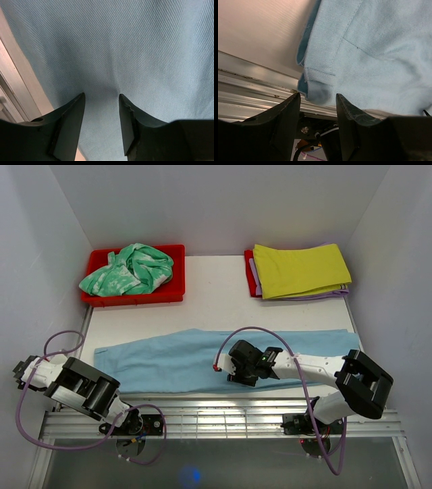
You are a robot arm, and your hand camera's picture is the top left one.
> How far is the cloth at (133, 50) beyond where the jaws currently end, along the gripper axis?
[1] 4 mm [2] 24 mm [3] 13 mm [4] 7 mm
[2]
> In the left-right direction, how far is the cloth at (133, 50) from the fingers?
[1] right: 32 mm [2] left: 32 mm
[1]
